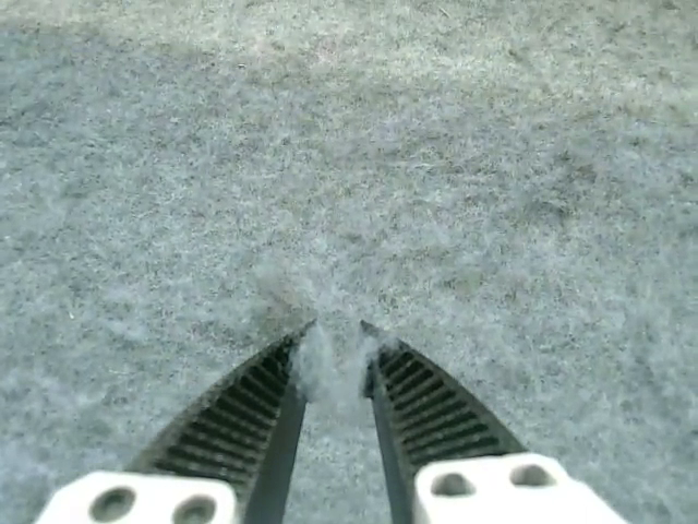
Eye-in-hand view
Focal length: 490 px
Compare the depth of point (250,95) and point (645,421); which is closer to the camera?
point (645,421)

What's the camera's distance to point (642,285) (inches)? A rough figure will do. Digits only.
7

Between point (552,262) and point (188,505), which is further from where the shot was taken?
point (552,262)

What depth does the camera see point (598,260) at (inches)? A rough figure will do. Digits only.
7

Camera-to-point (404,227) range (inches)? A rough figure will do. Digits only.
7

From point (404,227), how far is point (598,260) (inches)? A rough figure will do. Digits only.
3

